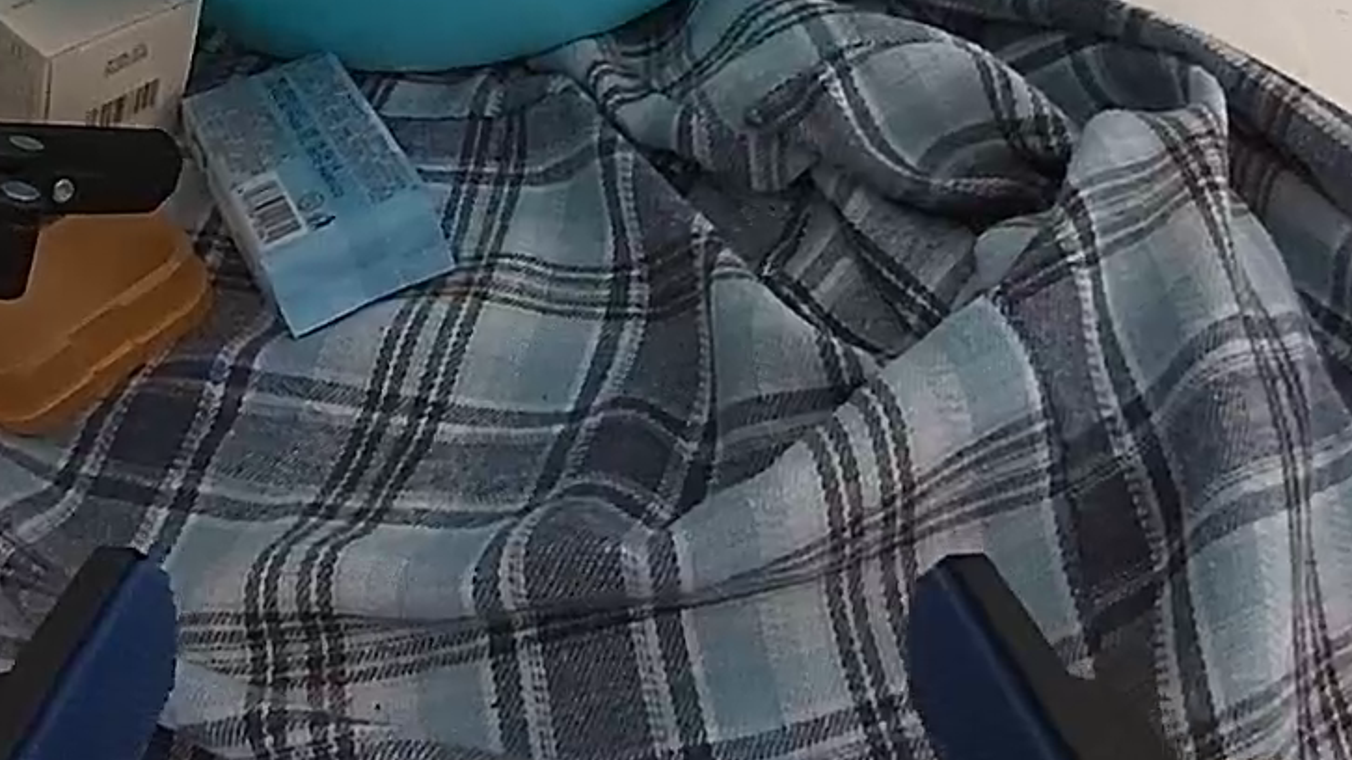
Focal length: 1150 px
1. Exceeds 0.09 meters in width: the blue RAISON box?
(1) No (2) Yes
1
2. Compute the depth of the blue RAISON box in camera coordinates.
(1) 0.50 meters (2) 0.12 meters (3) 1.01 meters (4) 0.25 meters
4
